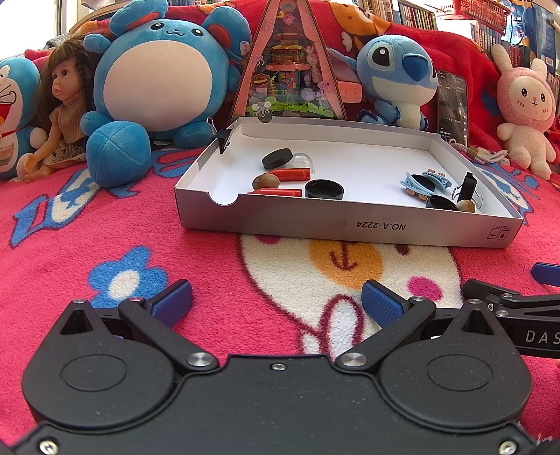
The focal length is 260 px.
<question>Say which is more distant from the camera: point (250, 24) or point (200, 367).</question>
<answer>Point (250, 24)</answer>
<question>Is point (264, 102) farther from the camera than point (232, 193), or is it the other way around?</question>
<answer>Point (264, 102)</answer>
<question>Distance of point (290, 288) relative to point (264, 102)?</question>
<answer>28.7 cm</answer>
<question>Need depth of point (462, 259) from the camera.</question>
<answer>16.8 cm</answer>
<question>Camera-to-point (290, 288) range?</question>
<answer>15.1 cm</answer>
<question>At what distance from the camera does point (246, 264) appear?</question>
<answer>16.6 cm</answer>
